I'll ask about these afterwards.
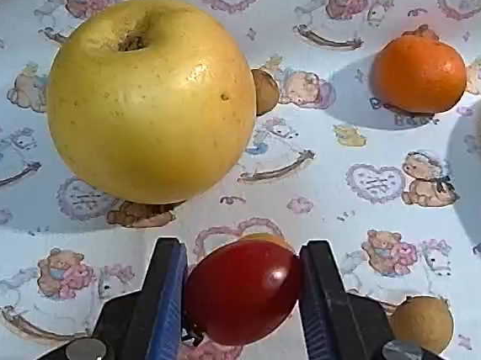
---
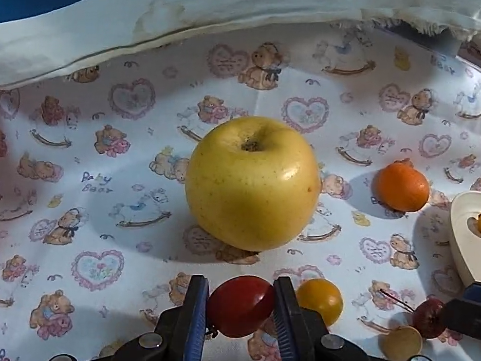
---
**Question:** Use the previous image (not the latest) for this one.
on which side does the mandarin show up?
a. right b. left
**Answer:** a.

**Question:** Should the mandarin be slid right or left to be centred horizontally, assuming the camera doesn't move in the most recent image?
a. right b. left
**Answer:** b.

